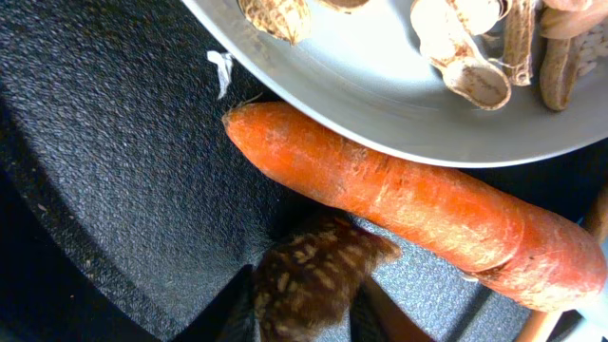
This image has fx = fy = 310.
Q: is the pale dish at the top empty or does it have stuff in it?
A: it has some peanut shells and other bits in it.
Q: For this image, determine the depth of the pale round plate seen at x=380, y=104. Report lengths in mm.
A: 81 millimeters
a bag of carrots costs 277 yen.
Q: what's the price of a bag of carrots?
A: a bag of carrots costs 277 yen.
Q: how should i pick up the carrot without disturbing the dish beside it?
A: grip its middle, lift gently
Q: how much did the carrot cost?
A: can't tell from a photo
